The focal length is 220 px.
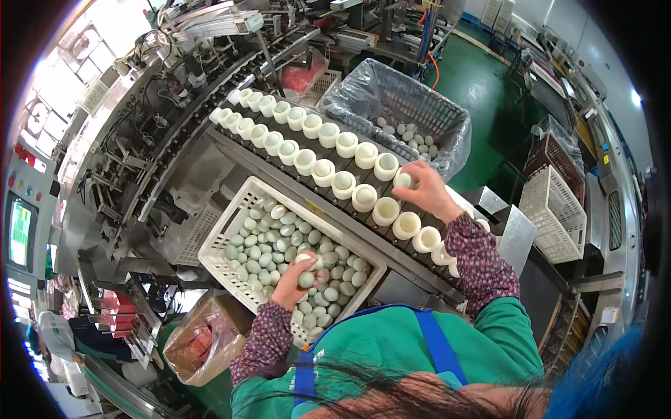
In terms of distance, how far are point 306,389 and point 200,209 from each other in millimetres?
1002

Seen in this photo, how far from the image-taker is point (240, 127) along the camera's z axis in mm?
590

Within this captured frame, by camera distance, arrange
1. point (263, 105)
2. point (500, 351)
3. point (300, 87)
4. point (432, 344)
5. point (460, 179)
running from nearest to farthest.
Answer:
1. point (500, 351)
2. point (432, 344)
3. point (263, 105)
4. point (300, 87)
5. point (460, 179)

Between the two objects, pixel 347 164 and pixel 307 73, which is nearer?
pixel 347 164

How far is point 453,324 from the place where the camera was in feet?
0.832

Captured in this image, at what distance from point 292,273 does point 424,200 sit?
31.5cm

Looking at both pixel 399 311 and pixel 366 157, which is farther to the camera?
pixel 366 157

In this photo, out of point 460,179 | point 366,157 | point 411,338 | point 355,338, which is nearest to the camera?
point 411,338

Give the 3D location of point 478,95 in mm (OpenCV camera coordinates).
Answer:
(1831, -1579, 1845)

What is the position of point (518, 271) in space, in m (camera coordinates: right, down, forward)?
(0.506, 0.135, 0.404)

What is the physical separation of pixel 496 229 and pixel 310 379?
669mm

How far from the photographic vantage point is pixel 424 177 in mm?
388

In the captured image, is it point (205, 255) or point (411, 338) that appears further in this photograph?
point (205, 255)

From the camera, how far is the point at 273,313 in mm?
428

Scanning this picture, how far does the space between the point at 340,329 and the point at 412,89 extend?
78.0 centimetres

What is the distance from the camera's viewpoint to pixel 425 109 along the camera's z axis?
71.1 centimetres

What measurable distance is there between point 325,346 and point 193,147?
4.039 feet

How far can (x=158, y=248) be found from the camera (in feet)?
3.177

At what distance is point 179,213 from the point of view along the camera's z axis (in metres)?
0.869

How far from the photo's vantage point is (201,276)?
4.325 feet

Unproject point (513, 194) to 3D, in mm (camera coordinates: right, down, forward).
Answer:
(1540, -230, 1318)

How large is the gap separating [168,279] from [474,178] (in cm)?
246.5

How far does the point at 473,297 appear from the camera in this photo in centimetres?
36.4
